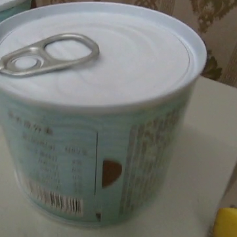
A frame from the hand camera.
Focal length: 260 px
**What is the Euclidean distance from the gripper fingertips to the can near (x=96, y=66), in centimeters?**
6 cm, roughly.

